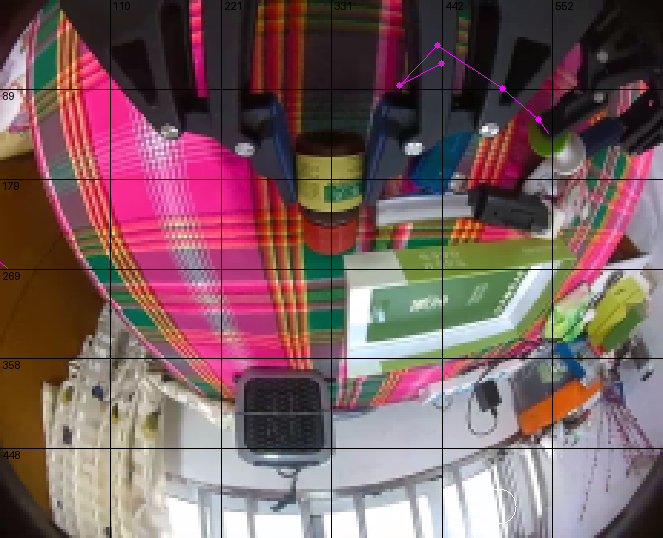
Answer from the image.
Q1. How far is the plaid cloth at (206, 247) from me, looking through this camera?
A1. Approximately 165 millimetres.

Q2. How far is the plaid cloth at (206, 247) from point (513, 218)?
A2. Around 216 millimetres, point to point.

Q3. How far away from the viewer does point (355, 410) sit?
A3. Looks like 471 millimetres.

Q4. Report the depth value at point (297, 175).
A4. Maybe 104 millimetres.

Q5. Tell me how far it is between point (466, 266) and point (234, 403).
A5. Roughly 439 millimetres.

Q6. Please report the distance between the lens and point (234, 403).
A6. The camera is 387 millimetres from point (234, 403).

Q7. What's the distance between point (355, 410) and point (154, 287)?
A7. Around 458 millimetres, point to point.

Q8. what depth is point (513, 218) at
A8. It's roughly 143 millimetres from the lens.

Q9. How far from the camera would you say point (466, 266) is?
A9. Roughly 167 millimetres.

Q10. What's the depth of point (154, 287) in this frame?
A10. Depth: 186 millimetres.

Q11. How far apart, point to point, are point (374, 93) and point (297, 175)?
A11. Around 63 millimetres.

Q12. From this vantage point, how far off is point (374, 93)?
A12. Estimated at 111 millimetres.

